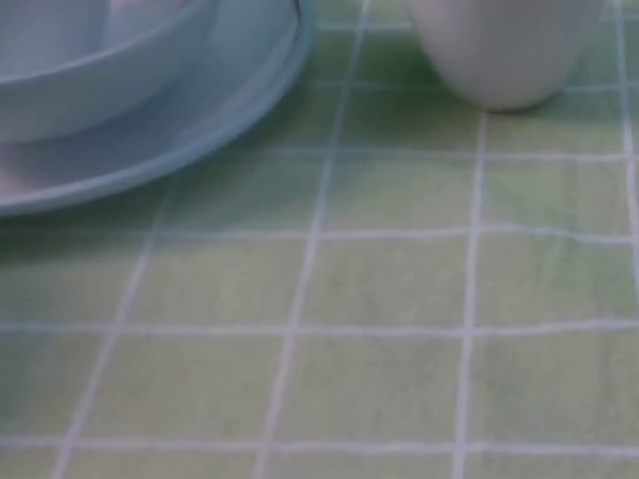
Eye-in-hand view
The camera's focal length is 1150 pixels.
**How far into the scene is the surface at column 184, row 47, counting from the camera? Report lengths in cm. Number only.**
35.7

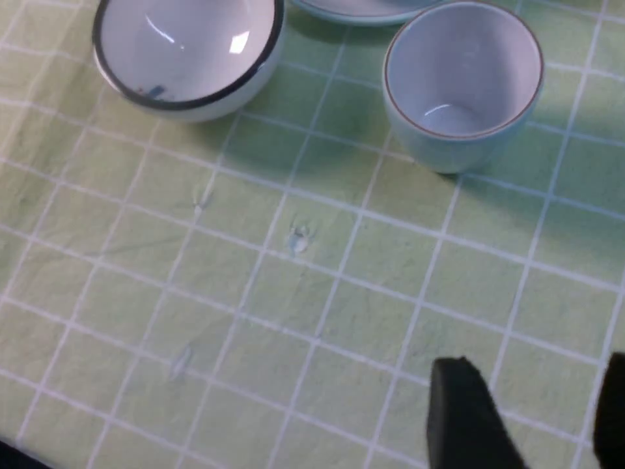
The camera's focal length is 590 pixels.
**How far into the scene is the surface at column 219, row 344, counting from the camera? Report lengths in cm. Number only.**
33.9

